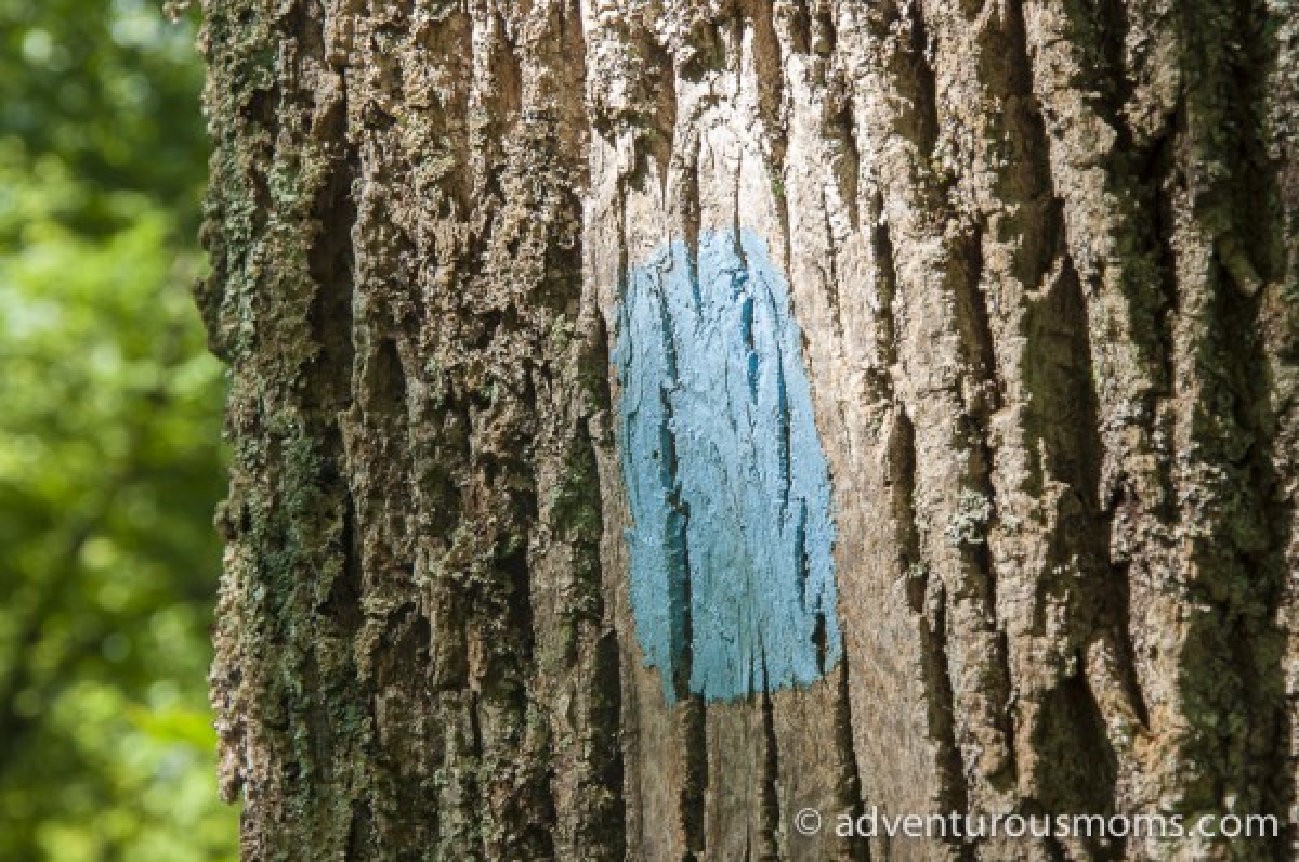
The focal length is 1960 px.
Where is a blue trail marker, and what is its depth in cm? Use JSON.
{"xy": [722, 473], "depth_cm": 62.3}
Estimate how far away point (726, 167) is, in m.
0.623
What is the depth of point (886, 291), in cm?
59.9
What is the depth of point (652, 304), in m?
0.636
